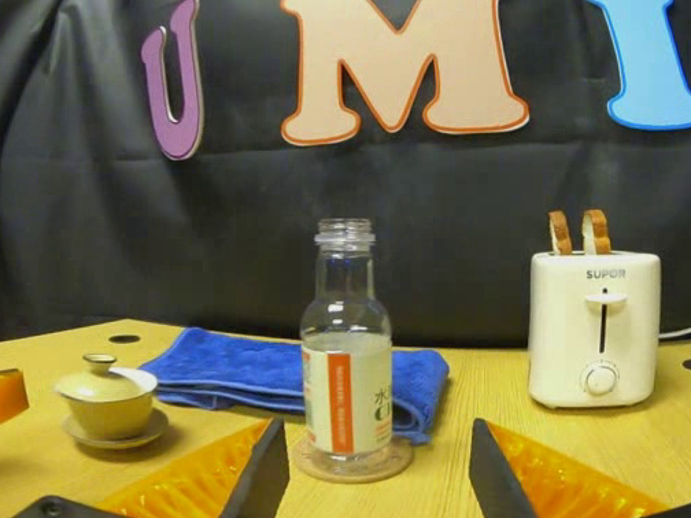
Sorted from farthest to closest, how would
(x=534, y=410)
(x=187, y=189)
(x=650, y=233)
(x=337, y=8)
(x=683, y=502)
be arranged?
(x=187, y=189) > (x=337, y=8) > (x=650, y=233) > (x=534, y=410) > (x=683, y=502)

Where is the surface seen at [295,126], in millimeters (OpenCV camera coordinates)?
(-79, -226, 632)

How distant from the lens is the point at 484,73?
533 millimetres

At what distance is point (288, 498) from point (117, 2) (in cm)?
113.1

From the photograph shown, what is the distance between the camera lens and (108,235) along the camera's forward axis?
0.803 m

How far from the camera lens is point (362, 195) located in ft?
2.041

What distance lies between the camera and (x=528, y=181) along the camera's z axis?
53.9 centimetres

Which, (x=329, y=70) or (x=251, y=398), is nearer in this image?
(x=251, y=398)

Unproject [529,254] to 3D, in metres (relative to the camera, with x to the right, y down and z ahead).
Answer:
(0.251, -0.006, 0.556)

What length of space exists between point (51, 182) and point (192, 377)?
66.5 centimetres

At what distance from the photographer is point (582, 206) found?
51.7 cm

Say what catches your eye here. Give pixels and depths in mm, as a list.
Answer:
- teacup [108,402]: 278 mm
- white toaster [595,328]: 332 mm
- coaster [351,462]: 285 mm
- bottle [344,352]: 271 mm

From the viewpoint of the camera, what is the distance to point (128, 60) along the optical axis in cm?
75.5

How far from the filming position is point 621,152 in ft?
1.588

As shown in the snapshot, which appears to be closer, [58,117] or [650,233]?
[650,233]

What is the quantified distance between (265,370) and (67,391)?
22.1 cm

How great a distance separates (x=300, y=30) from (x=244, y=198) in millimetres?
321

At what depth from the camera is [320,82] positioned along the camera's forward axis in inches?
23.81
